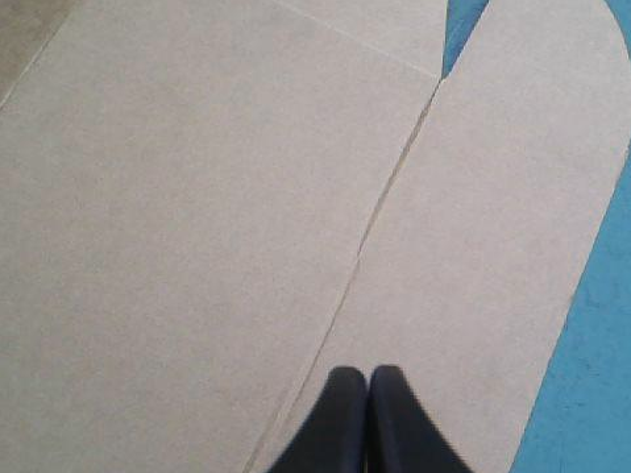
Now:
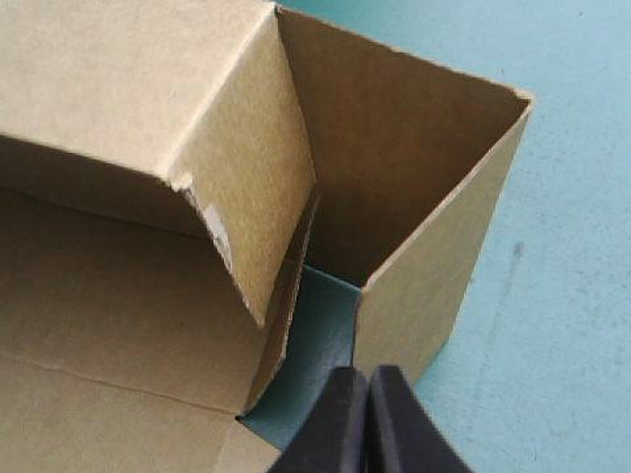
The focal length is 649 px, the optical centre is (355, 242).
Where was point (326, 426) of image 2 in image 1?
on the gripper
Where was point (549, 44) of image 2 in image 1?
out of view
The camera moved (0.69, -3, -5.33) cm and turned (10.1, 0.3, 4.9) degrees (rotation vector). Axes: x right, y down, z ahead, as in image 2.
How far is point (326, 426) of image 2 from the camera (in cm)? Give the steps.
Same point in image 1: it moves with the camera, so can't triangulate
Estimated depth ≈ 9.5 cm
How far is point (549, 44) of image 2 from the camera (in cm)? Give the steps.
Same point in image 1: out of view, so can't triangulate
Estimated depth ≈ 48.9 cm
